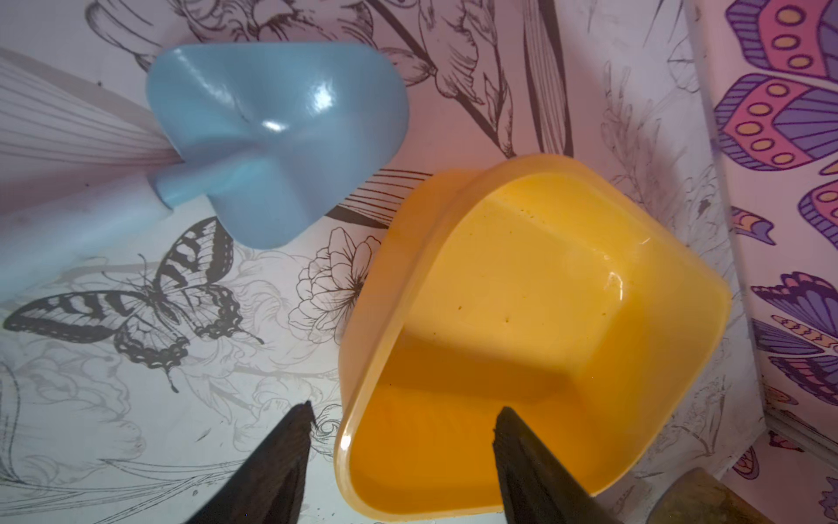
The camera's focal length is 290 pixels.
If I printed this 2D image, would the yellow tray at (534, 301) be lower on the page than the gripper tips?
no

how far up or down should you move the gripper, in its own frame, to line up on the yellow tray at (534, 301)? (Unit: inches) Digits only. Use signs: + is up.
-1.5

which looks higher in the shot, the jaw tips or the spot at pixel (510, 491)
the jaw tips

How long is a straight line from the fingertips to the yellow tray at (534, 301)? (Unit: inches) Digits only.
6.2

